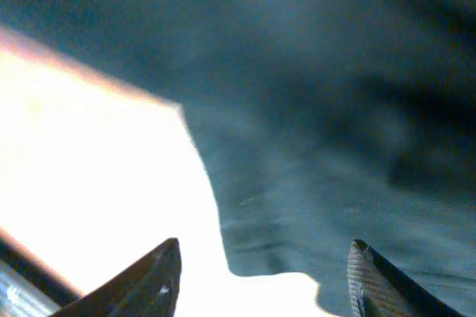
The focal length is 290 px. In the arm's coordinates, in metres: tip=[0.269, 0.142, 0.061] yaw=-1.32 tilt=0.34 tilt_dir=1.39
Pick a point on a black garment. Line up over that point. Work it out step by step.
Black garment: pixel (367, 109)
Spot straight below the gripper: (306, 183)
Error right in the picture ≈ 0.029 m
Error up in the picture ≈ 0.043 m
Picture right, in the arm's axes = (cos(yaw), sin(yaw)) = (cos(-1.32), sin(-1.32)) = (0.248, -0.969)
Picture up, in the arm's axes = (-sin(yaw), cos(yaw)) = (0.969, 0.248)
Move = error right · picture right + error up · picture up = 0.029 · (0.248, -0.969) + 0.043 · (0.969, 0.248) = (0.049, -0.017) m
Goal = tip + move = (0.269, 0.142) + (0.049, -0.017) = (0.318, 0.125) m
Distance to move = √(0.049² + (-0.017)²) = 0.052 m
Lined up before moving (within 0.02 m)? 0.052 ≥ 0.02, so no
